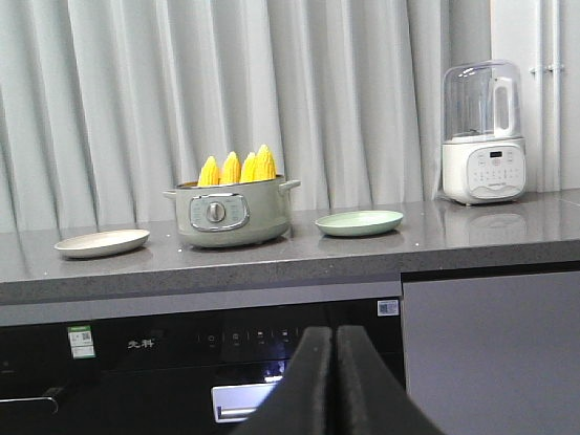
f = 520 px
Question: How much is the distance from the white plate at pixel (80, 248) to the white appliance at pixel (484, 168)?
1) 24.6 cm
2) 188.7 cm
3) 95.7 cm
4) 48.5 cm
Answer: 3) 95.7 cm

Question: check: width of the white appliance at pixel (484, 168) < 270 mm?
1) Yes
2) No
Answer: 1) Yes

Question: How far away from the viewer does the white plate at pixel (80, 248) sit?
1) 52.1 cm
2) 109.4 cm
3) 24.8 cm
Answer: 2) 109.4 cm

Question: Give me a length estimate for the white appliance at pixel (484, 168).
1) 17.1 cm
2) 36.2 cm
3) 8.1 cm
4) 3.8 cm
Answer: 2) 36.2 cm

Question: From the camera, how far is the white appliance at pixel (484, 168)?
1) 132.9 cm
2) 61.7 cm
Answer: 1) 132.9 cm

